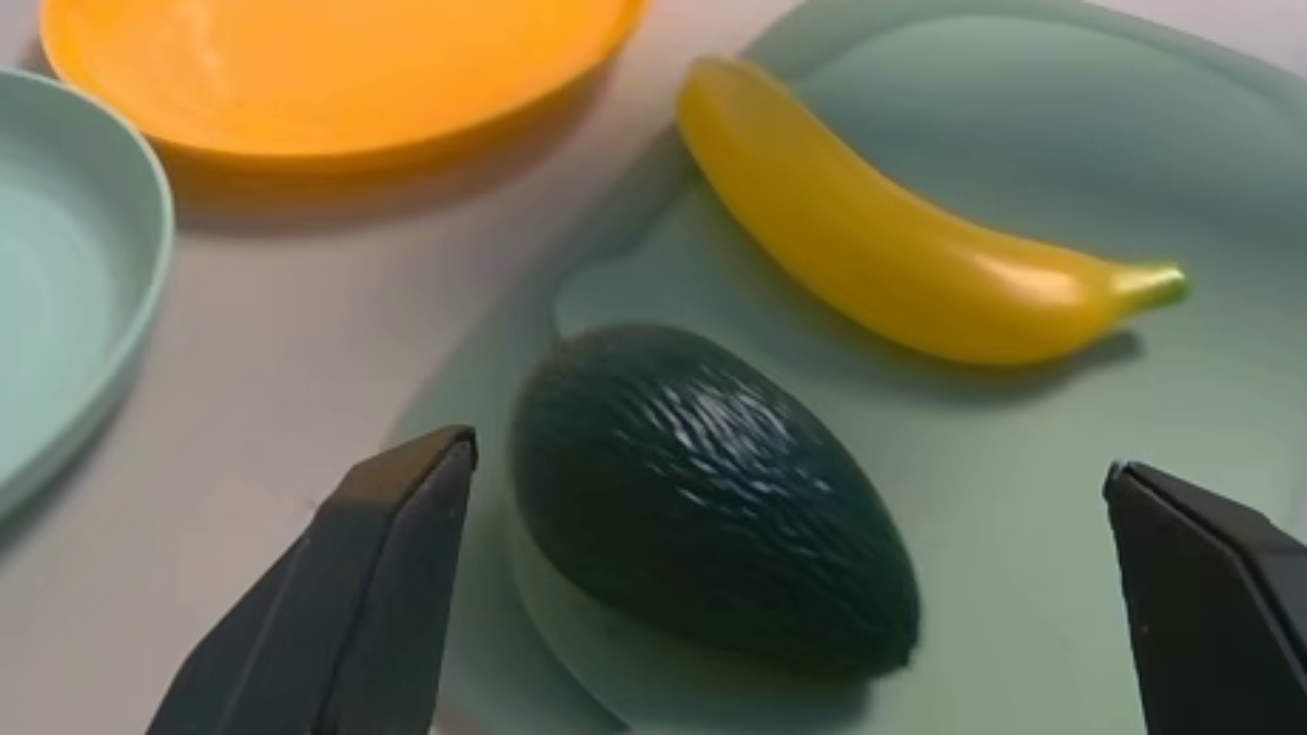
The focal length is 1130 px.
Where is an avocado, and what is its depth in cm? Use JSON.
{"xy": [681, 485], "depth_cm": 20.4}
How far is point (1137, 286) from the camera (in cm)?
27.7
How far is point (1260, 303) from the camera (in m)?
0.300
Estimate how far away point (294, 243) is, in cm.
32.7
